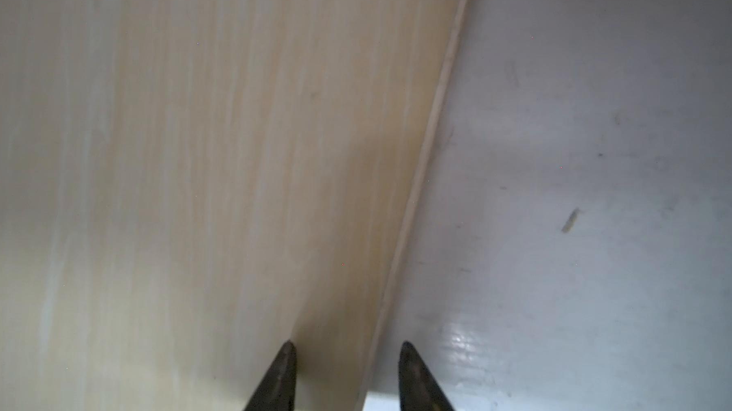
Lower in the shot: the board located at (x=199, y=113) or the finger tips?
In the shot, the finger tips appear lower than the board located at (x=199, y=113).
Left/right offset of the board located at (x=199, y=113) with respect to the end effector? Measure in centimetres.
Best guess: 4.6 centimetres to the left.
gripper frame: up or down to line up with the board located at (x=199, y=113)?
It's up.
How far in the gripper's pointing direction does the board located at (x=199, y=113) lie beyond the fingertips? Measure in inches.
About 1.0 inches.
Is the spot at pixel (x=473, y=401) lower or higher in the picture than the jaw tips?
In the picture, the spot at pixel (x=473, y=401) appears lower than the jaw tips.
